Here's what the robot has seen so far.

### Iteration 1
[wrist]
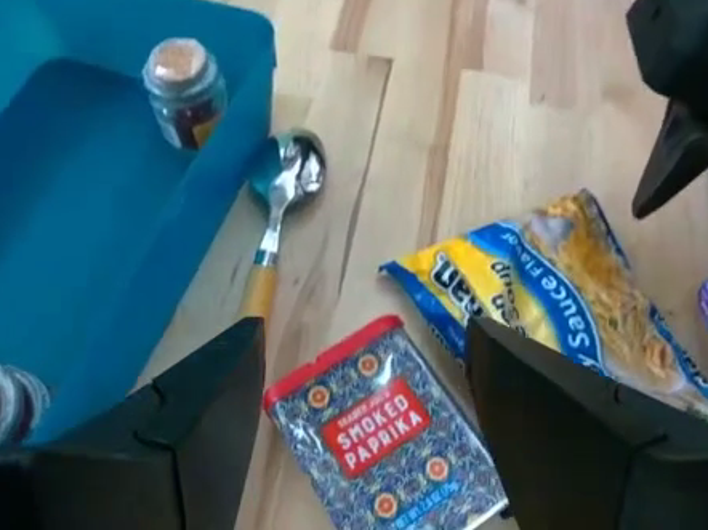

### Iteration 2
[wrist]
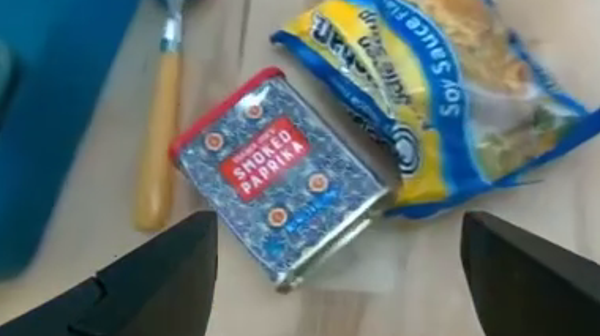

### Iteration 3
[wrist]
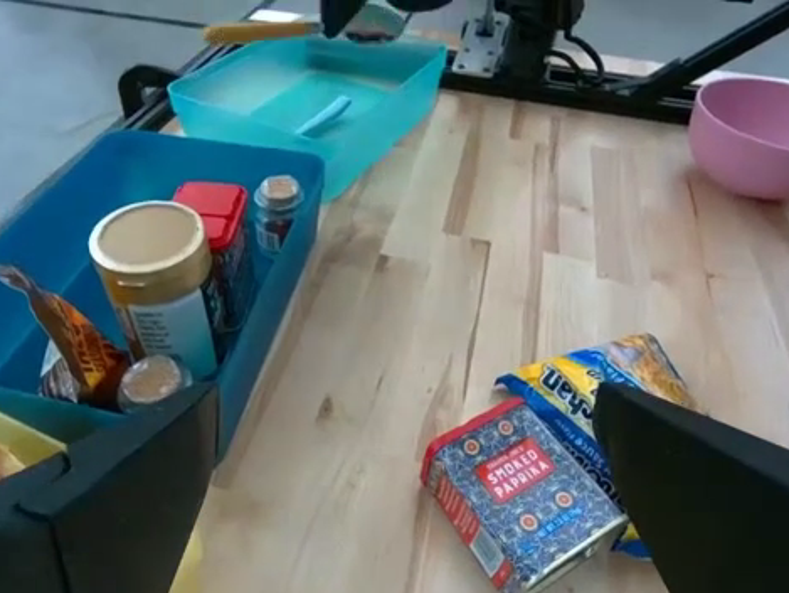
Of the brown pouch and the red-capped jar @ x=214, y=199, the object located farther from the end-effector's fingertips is the red-capped jar.
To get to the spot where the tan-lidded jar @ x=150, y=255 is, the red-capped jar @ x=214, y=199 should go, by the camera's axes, 0.5 in left, 1.7 in down and 2.9 in back.
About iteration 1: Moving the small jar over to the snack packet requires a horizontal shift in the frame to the right.
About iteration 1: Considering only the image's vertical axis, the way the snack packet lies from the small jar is down.
